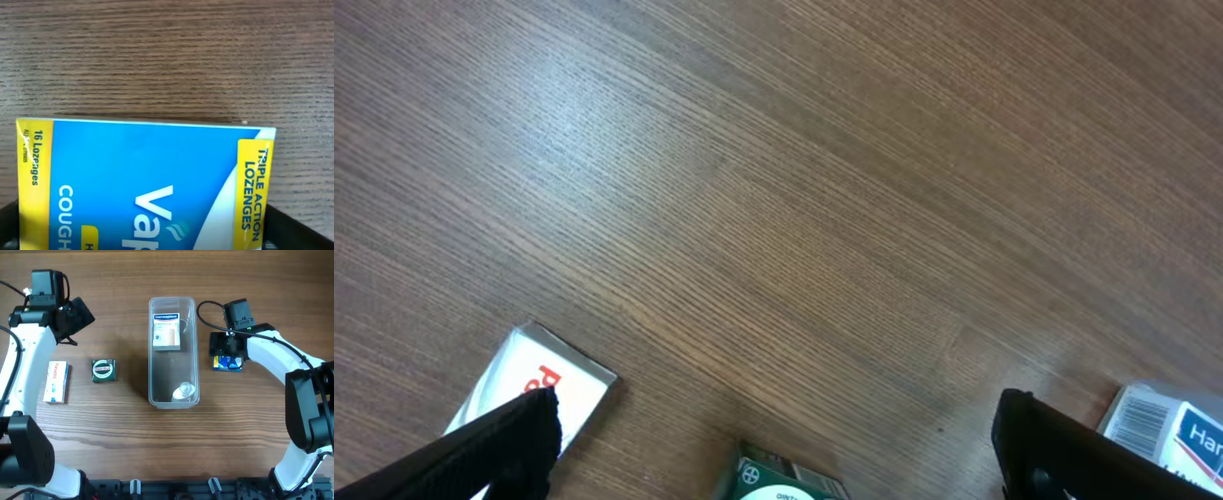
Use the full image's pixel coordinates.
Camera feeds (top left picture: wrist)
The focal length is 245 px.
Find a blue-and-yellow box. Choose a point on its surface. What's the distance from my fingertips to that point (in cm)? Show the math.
Where the fingertips would meet: at (144, 208), depth ≈ 9.5 cm
Blue-and-yellow box: at (147, 187), depth ≈ 7.3 cm
Forward = object depth − fingertip depth = 7.3 − 9.5 = -2.2 cm
Right of the fingertips ≈ 0.1 cm
Down from the fingertips ≈ -1.4 cm
Straight-line distance = √(forward² + right² + down²) = √((-2.2)² + 0.1² + (-1.4)²) = 2.6 cm
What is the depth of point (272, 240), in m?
0.075
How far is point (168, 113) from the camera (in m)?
0.102
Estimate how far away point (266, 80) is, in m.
0.099
